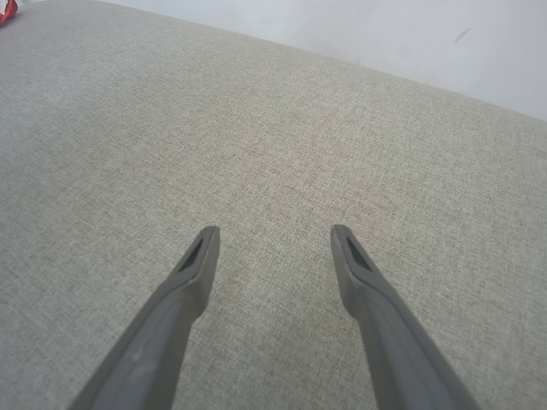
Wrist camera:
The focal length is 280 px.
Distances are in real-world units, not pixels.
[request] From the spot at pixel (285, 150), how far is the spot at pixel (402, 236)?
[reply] ~8.1 cm
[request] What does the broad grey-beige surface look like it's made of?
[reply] It looks like a woven fabric or a fabric-like covering.
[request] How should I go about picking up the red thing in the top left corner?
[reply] Move the camera left to see all of it first, then grip it gently, as only a bit of it is in view.
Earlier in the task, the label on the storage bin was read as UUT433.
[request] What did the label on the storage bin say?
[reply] The storage bin's label said UUT433.
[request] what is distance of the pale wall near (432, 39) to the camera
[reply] ~32.4 cm
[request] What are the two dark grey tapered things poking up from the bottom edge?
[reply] The gripper's fingers
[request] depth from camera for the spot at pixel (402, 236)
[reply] ~13.1 cm
